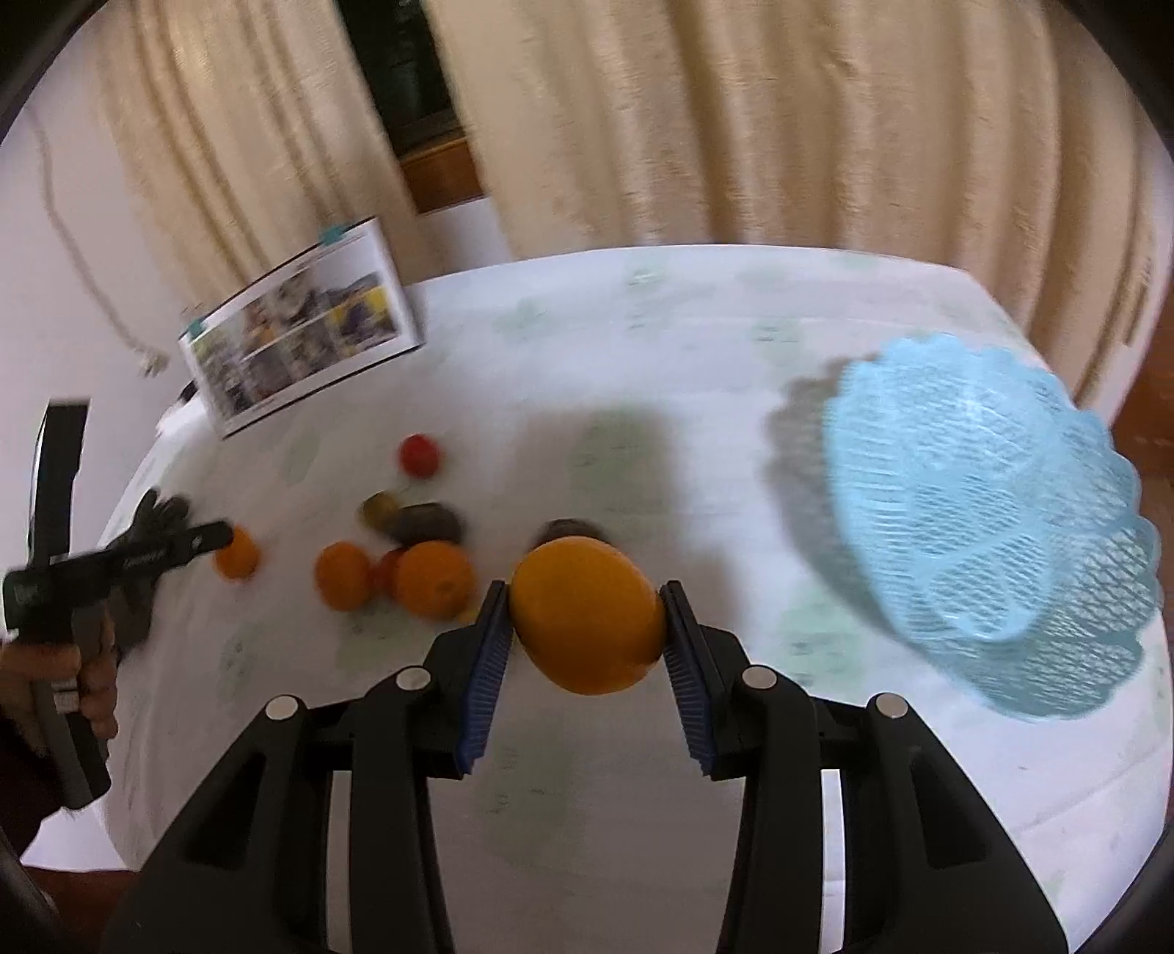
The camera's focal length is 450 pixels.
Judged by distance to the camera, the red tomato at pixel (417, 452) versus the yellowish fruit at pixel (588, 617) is farther.
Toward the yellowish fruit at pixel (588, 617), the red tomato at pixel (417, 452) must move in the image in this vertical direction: down.
